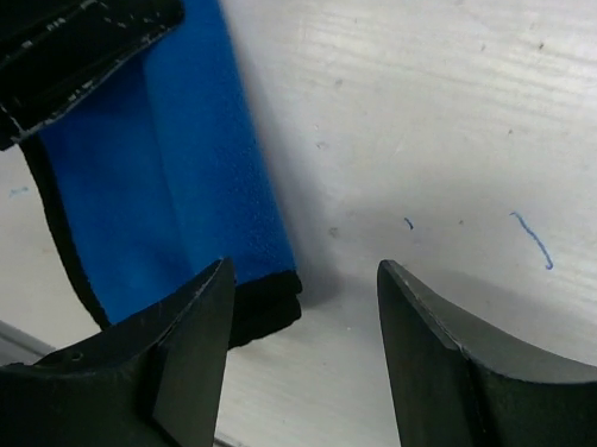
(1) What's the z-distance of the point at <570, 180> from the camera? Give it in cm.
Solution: Depth: 15.8 cm.
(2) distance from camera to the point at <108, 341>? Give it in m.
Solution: It's about 0.084 m away.
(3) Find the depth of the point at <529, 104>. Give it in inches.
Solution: Close to 6.3 in.
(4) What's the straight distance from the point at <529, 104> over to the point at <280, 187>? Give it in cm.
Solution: About 10.1 cm, straight-line.
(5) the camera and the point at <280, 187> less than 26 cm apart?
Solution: yes
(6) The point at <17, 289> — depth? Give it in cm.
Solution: Somewhere near 27.4 cm.
